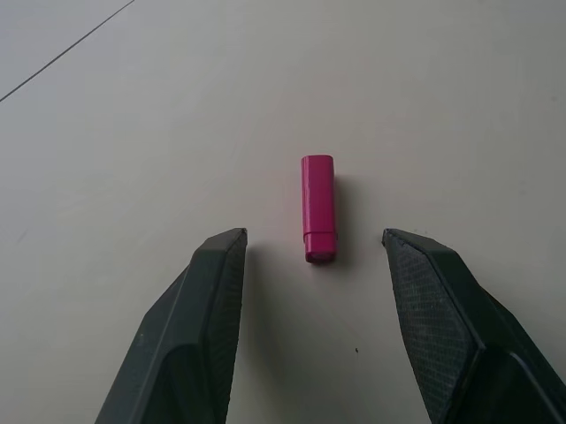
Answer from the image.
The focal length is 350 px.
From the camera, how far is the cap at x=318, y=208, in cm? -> 10
